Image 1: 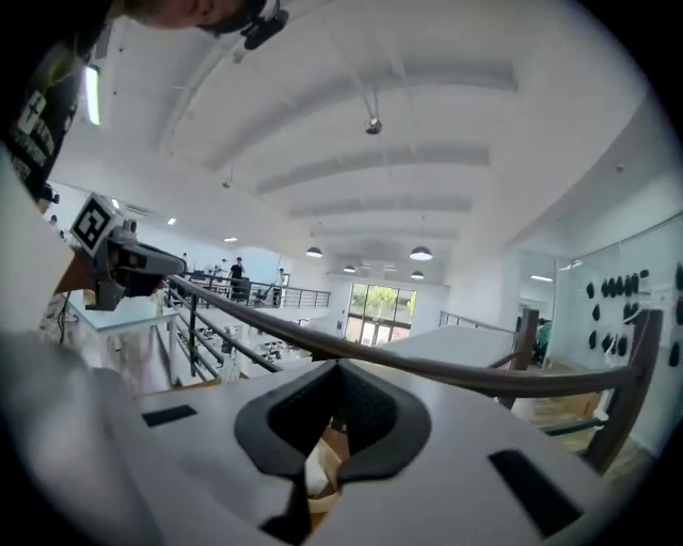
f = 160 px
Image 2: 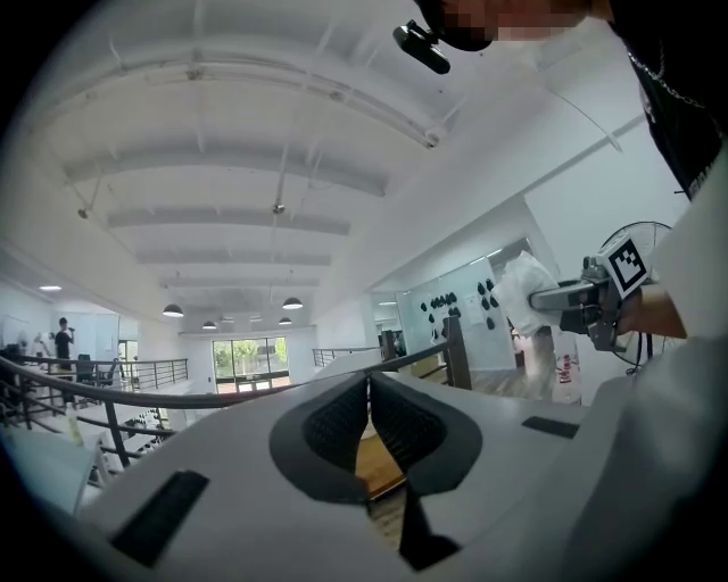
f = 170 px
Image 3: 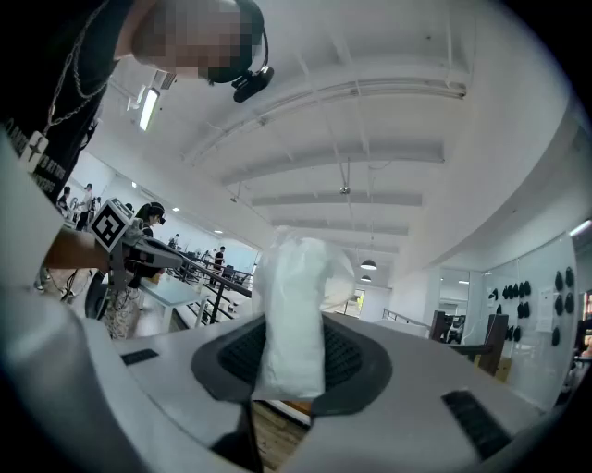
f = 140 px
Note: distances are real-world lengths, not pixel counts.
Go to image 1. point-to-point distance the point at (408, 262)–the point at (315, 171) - 5.13 m
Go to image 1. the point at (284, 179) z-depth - 3.60 m
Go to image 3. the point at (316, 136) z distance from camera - 2.16 m
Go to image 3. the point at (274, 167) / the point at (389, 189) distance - 2.81 m
